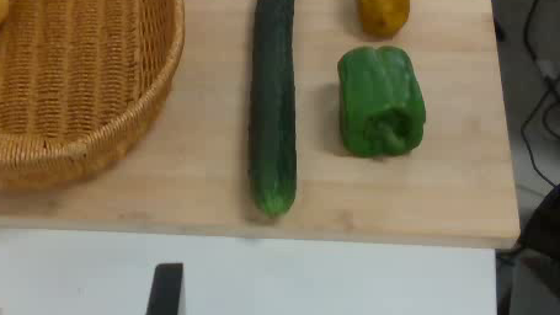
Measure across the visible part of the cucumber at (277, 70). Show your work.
Actual size: about 3.5 cm
Edge pixels: (253, 70), (293, 70)
Apparent size = 293 - 253 = 40 px
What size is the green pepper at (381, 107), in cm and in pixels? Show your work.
Actual size: about 8.6 cm
Edge pixels: (379, 49), (384, 154)
Apparent size = sqrt((384 - 379)^2 + (154 - 49)^2) = 105 px
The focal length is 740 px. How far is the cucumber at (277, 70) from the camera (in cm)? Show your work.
Depth = focal length * actual size / apparent size = 740 * 3.5 / 40 = 64.8 cm
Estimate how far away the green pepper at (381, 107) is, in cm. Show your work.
Depth = focal length * actual size / apparent size = 740 * 8.6 / 105 = 60.6 cm
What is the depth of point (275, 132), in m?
0.59
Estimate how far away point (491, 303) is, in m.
0.56
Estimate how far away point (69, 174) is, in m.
0.58
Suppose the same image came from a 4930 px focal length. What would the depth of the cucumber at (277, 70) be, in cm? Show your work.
Depth = focal length * actual size / apparent size = 4930 * 3.5 / 40 = 431.4 cm
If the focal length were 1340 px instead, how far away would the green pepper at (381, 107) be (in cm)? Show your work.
Depth = focal length * actual size / apparent size = 1340 * 8.6 / 105 = 109.8 cm
